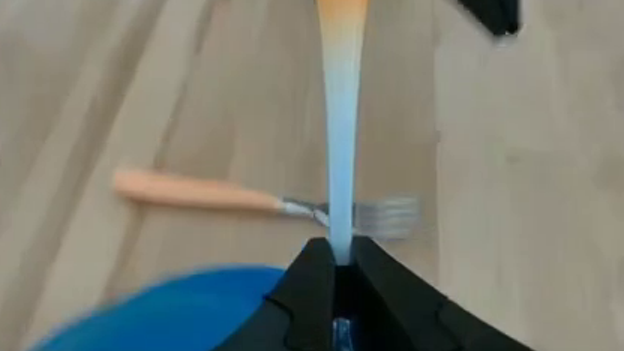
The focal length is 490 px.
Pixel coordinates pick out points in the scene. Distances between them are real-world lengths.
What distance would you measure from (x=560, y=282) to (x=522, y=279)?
21 millimetres

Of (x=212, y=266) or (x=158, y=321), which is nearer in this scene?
(x=158, y=321)

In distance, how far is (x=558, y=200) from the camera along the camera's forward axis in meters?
0.31

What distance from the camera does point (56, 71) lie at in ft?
1.25

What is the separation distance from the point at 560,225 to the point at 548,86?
0.12m

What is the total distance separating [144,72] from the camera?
0.38m

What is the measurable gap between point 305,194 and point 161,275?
10.3cm

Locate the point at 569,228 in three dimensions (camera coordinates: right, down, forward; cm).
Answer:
(15.7, 3.3, 30.2)

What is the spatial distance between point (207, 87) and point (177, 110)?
0.03 metres

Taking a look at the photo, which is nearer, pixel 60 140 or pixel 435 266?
pixel 435 266

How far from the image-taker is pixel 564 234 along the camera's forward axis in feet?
0.98

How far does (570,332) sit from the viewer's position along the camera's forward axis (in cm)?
26.8

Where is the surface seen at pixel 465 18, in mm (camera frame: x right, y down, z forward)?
(128, -131, 407)

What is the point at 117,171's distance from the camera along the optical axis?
324mm

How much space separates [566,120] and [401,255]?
0.530ft

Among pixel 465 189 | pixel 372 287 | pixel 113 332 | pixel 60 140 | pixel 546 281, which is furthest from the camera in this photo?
pixel 60 140

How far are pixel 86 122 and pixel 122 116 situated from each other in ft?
0.09

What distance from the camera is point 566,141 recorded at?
13.28 inches

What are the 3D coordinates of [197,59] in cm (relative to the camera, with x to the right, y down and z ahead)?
(-9.3, -9.4, 38.7)

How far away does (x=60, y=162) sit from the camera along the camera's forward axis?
0.33 metres

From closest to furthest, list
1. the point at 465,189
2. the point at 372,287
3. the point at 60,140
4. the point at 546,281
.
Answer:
1. the point at 372,287
2. the point at 546,281
3. the point at 465,189
4. the point at 60,140

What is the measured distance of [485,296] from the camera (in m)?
0.28
